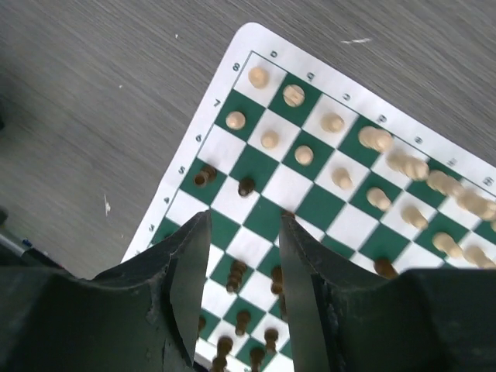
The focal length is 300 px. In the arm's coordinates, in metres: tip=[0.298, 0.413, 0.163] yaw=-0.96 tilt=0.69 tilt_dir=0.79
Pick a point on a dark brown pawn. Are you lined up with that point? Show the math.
Dark brown pawn: pixel (238, 267)
Going straight down, the gripper lands at: (268, 174)
Error right in the image ≈ -0.029 m
Error up in the image ≈ -0.097 m
Image right, in the arm's axes = (cos(yaw), sin(yaw)) = (cos(-0.96), sin(-0.96)) = (0.574, -0.819)
Image up, in the arm's axes = (-sin(yaw), cos(yaw)) = (0.819, 0.574)
Move = error right × image right + error up × image up = -0.029 × (0.574, -0.819) + (-0.097) × (0.819, 0.574) = (-0.096, -0.032) m
Target = tip + move = (0.298, 0.413) + (-0.096, -0.032) = (0.202, 0.381) m
Distance to move = √((-0.096)² + (-0.032)²) = 0.101 m
Lined up (within 0.02 m)? 0.101 ≥ 0.02, so no
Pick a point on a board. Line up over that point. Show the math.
Board: pixel (364, 232)
Going straight down, the gripper lands at: (268, 174)
Error right in the image ≈ 0.094 m
Error up in the image ≈ -0.055 m
Image right, in the arm's axes = (cos(yaw), sin(yaw)) = (cos(-0.96), sin(-0.96)) = (0.574, -0.819)
Image up, in the arm's axes = (-sin(yaw), cos(yaw)) = (0.819, 0.574)
Move = error right × image right + error up × image up = 0.094 × (0.574, -0.819) + (-0.055) × (0.819, 0.574) = (0.009, -0.109) m
Target = tip + move = (0.298, 0.413) + (0.009, -0.109) = (0.307, 0.304) m
Distance to move = √(0.009² + (-0.109)²) = 0.109 m
Lined up to begin with (within 0.02 m)? 0.109 ≥ 0.02, so no
